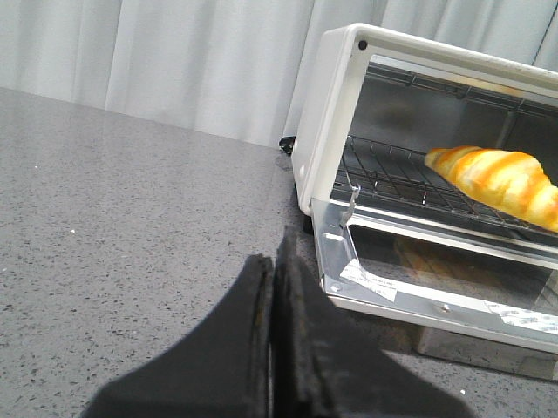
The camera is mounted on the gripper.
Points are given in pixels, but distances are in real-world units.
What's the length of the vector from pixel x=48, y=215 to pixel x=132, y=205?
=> That's roughly 73 millimeters.
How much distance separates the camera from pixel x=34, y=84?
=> Roughly 725 millimeters.
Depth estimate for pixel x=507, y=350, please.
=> The camera is 281 millimeters from pixel x=507, y=350.
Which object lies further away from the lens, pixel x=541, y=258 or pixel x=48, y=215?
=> I think pixel x=541, y=258.
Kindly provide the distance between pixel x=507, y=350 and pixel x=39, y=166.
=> approx 446 millimeters
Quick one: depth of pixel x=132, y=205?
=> That's 404 millimeters.
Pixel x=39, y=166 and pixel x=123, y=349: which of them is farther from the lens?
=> Pixel x=39, y=166 is farther.
